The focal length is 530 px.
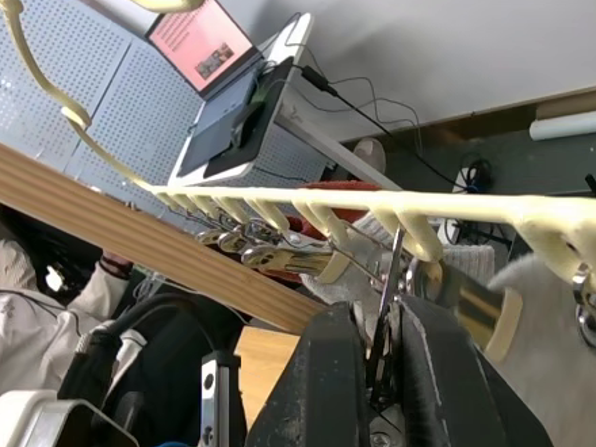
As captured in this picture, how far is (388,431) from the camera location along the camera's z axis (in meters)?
0.088

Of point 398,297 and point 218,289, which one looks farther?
point 218,289

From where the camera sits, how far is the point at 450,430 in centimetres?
6.2

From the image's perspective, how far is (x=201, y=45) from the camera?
1371mm

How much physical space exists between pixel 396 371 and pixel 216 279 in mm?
502

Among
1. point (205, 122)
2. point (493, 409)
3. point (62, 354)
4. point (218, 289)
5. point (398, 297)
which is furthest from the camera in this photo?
point (205, 122)

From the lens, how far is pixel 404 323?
0.089 metres

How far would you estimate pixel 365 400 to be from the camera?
6.7 centimetres

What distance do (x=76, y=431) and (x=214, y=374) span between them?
64mm

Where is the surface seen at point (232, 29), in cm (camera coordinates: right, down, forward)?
(-14.9, -44.5, 125.8)

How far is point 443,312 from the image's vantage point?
0.086 m

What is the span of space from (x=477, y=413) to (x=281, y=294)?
0.553 meters

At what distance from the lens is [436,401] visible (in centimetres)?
6.7

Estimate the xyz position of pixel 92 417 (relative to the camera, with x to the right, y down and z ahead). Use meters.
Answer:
(-0.062, 0.059, 0.159)

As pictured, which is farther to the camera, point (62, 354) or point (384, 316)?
point (62, 354)

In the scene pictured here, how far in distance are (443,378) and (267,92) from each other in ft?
3.709

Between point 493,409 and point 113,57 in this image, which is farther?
point 113,57

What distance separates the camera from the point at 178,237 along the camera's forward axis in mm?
563

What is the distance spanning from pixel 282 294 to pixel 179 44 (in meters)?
1.019

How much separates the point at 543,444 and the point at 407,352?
26mm

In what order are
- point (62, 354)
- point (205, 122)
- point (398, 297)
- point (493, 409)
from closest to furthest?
point (493, 409), point (398, 297), point (62, 354), point (205, 122)

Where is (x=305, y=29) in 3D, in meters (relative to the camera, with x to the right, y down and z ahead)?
(0.017, -0.406, 1.137)

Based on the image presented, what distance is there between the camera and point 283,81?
1112 millimetres
